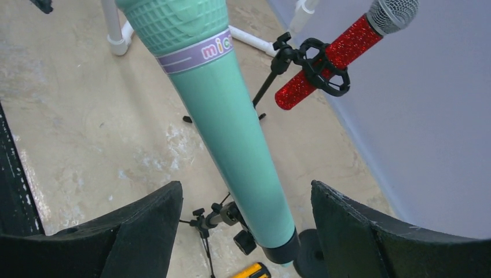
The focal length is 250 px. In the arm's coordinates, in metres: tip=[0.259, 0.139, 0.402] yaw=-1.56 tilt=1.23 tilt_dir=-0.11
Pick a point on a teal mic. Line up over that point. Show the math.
Teal mic: pixel (231, 127)
Where the gripper would land: (246, 186)
Offset right in the image ~ -0.019 m
Offset up in the image ~ 0.021 m
Image right, in the arm's axes = (cos(yaw), sin(yaw)) = (cos(-1.56), sin(-1.56)) = (0.011, -1.000)
Image up, in the arm's axes = (-sin(yaw), cos(yaw)) = (1.000, 0.011)
Move = offset right * image right + offset up * image up = -0.019 * (0.011, -1.000) + 0.021 * (1.000, 0.011) = (0.021, 0.019) m
Target = tip + move = (0.259, 0.139) + (0.021, 0.019) = (0.280, 0.158) m
Length of the move = sqrt(0.021**2 + 0.019**2) = 0.028 m
Lined up before moving (within 0.02 m)? 0.028 >= 0.02, so no
